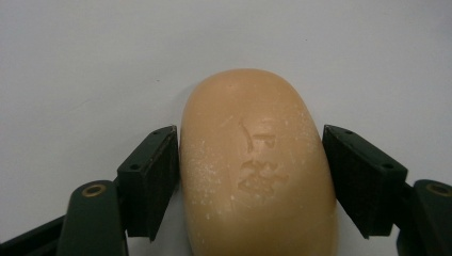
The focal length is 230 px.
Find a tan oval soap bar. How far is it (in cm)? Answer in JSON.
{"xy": [259, 198], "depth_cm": 6.7}
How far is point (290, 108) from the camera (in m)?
0.08
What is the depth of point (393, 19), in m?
0.15
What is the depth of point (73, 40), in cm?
13.3
